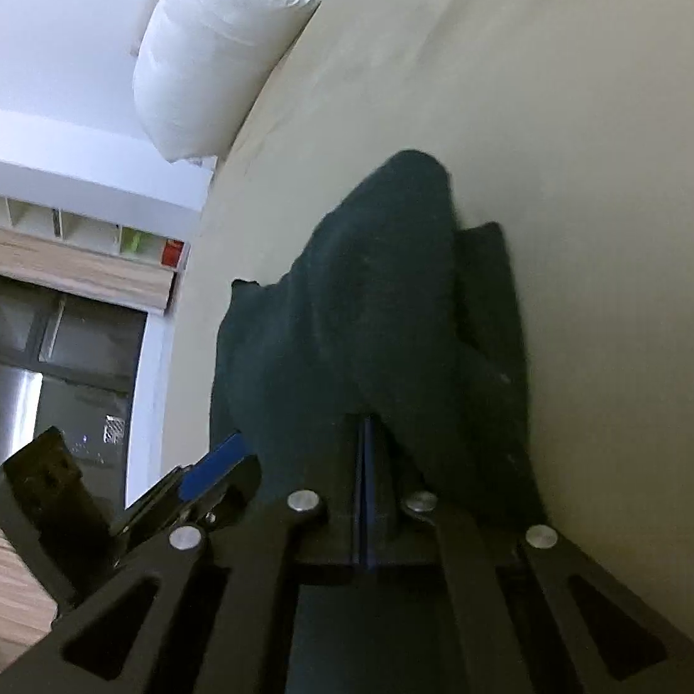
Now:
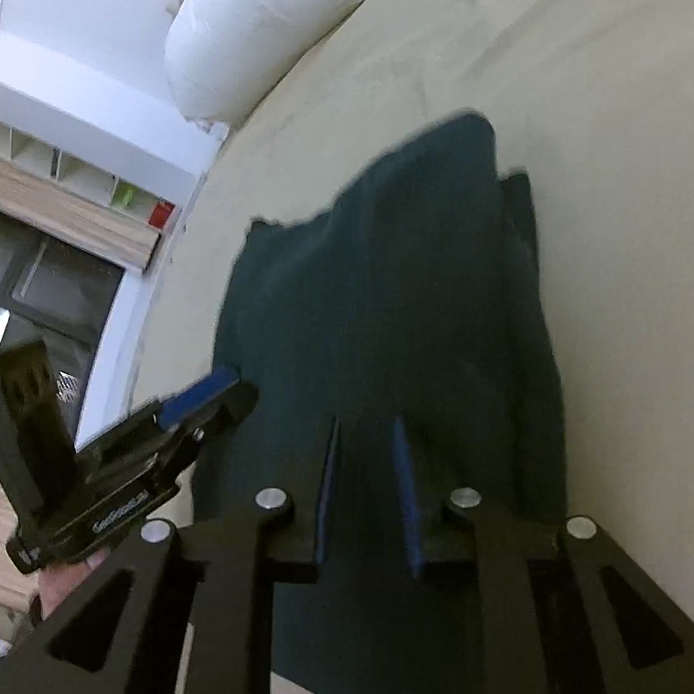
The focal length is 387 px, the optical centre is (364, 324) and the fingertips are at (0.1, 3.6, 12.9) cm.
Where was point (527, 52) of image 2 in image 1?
[475, 33]
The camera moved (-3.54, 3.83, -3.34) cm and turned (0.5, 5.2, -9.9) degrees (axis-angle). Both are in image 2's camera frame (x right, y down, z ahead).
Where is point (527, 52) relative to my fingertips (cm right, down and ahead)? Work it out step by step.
Same point in image 1: (475, 33)
Lens distortion: too large to triangulate
Depth by eye: about 17.6 cm
Right of the camera: about 9.9 cm
Down from the camera: about -16.5 cm
From the fingertips = (right, down, depth) - fingertips = (9.9, -16.5, 17.6) - (0.1, 3.6, 12.9) = (9.8, -20.1, 4.7) cm
If I closed now, would that point be between the fingertips? no
